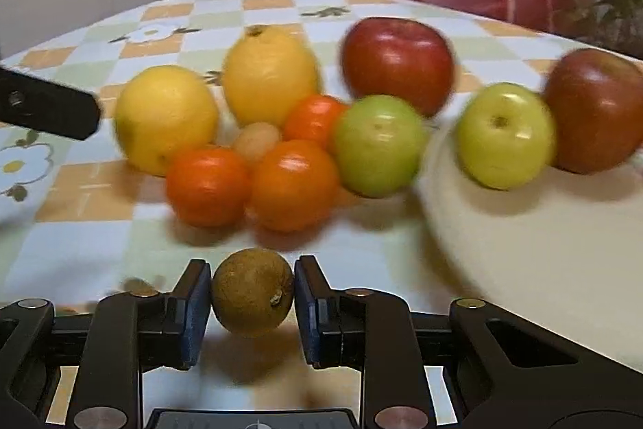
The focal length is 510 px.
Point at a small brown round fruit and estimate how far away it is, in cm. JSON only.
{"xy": [252, 292], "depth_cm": 13.0}
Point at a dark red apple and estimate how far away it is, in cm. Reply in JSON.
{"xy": [598, 110], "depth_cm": 19.3}
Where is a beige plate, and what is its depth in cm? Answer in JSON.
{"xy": [619, 288], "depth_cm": 15.8}
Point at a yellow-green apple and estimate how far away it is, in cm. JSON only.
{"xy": [506, 135], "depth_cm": 20.0}
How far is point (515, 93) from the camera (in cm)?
20.6
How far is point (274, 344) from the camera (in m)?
0.170
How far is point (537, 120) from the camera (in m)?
0.197
